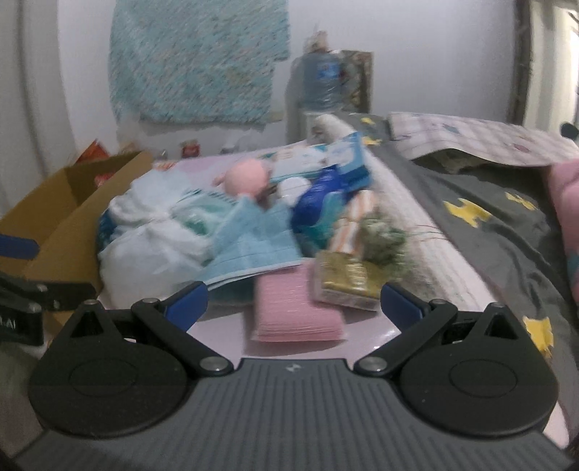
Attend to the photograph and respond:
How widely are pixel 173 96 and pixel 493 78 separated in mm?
2696

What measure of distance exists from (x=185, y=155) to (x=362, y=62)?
57.31 inches

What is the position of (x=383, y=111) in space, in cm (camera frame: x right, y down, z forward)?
(66.6, -84.2, 181.2)

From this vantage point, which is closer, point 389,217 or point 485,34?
point 389,217

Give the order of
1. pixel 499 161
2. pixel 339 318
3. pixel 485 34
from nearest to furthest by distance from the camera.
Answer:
pixel 339 318 → pixel 499 161 → pixel 485 34

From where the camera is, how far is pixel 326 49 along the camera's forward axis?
1.465 metres

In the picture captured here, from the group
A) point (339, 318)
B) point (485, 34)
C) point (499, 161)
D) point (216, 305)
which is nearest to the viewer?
point (339, 318)

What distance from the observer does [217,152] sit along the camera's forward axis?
196.0cm

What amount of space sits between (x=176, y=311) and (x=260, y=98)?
6.278 feet

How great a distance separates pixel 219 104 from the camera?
174.3 centimetres

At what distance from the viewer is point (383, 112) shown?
181.8 centimetres

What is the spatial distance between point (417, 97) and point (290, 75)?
0.985m

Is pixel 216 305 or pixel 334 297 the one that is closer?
pixel 334 297

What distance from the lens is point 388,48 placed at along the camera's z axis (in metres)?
1.560

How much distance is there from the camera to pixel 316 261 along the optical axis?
0.906ft

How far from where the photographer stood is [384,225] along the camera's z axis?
291 millimetres

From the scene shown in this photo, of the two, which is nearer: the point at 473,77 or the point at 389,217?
the point at 389,217

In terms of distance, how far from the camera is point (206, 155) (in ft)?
6.412

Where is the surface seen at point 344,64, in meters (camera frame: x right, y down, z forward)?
(0.332, -1.053, 1.535)

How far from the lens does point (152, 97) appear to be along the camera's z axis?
1603 mm

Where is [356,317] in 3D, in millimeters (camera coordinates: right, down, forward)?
(66, 98, 270)

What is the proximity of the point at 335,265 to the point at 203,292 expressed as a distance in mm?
163

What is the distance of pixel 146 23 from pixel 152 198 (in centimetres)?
190.8
